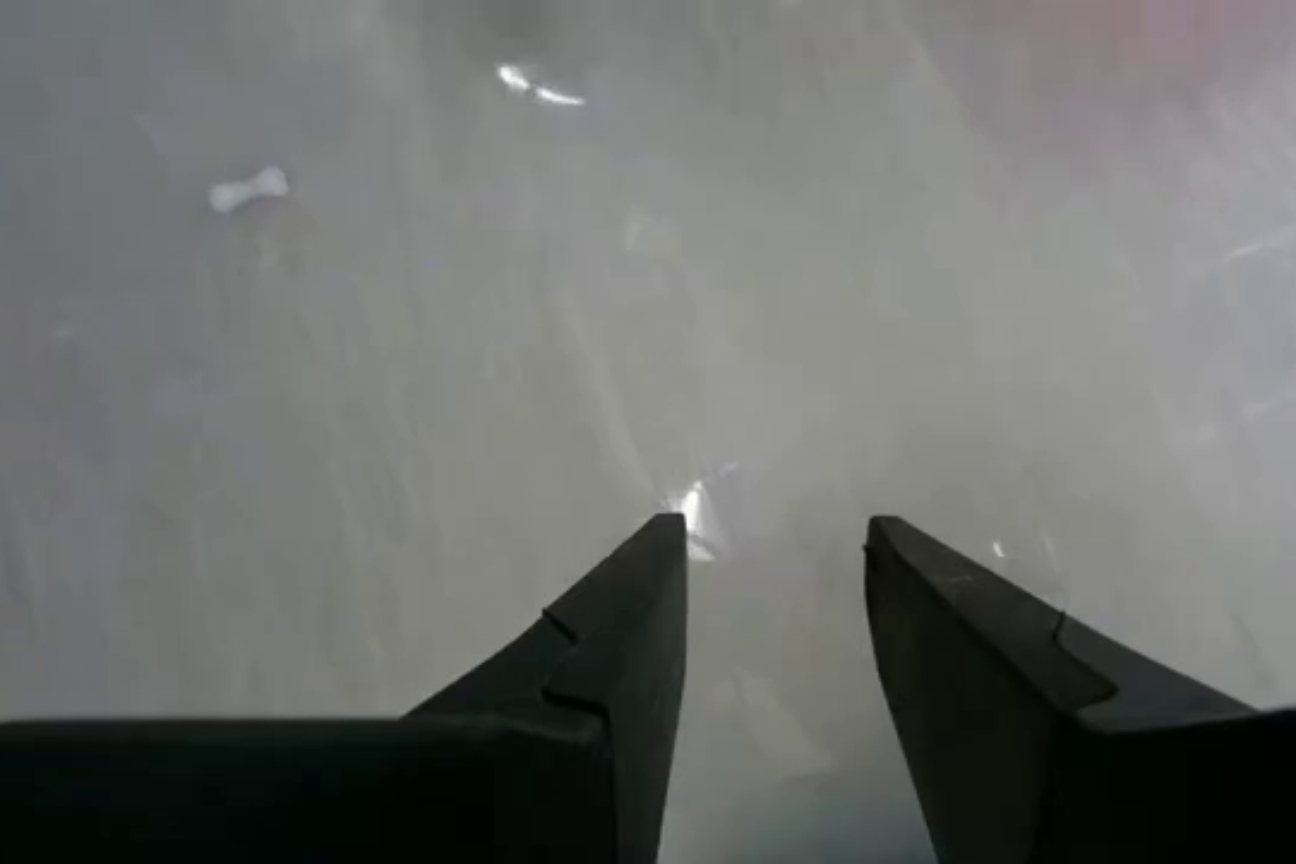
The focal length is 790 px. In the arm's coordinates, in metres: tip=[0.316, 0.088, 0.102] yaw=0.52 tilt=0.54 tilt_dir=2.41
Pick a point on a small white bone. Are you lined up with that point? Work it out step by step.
Small white bone: at (231, 195)
Where the gripper would land: (835, 555)
Gap right in the image: about -0.193 m
Gap up in the image: about 0.116 m
Image right, in the arm's axes = (cos(yaw), sin(yaw)) = (cos(0.52), sin(0.52)) = (0.868, 0.497)
Image up, in the arm's axes = (-sin(yaw), cos(yaw)) = (-0.497, 0.868)
Move = gap right * image right + gap up * image up = -0.193 * (0.868, 0.497) + 0.116 * (-0.497, 0.868) = (-0.225, 0.005) m
New position = tip + move = (0.316, 0.088) + (-0.225, 0.005) = (0.091, 0.093) m
Distance to move = sqrt((-0.225)^2 + 0.005^2) = 0.225 m
Lined up (within 0.02 m)? 0.225 >= 0.02, so no
